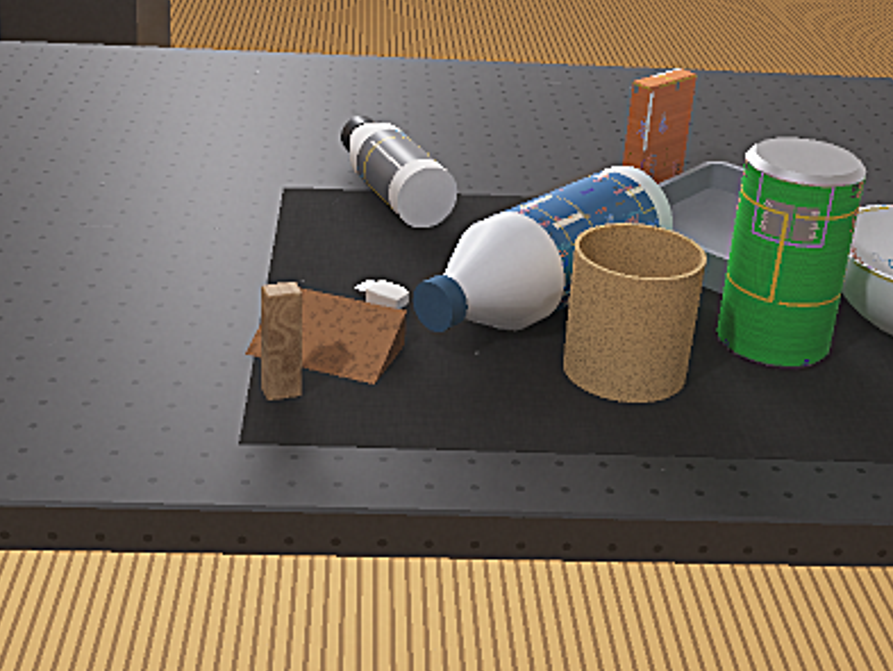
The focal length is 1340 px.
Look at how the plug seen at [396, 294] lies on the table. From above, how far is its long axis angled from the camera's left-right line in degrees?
33 degrees
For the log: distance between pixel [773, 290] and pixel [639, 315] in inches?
3.7 inches
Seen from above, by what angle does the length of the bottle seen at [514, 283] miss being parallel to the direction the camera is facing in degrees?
40 degrees
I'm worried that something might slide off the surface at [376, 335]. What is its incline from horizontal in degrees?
25 degrees
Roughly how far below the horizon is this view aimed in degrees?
29 degrees
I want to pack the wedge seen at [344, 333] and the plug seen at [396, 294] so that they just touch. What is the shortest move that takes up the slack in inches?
1.3 inches
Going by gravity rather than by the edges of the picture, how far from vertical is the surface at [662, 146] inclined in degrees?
0 degrees
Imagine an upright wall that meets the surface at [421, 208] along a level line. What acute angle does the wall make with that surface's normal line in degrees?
90 degrees
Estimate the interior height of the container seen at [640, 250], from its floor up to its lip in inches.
2.7 inches
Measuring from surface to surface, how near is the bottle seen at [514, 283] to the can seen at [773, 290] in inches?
2.3 inches
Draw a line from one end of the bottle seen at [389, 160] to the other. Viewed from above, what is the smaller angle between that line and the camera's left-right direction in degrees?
65 degrees
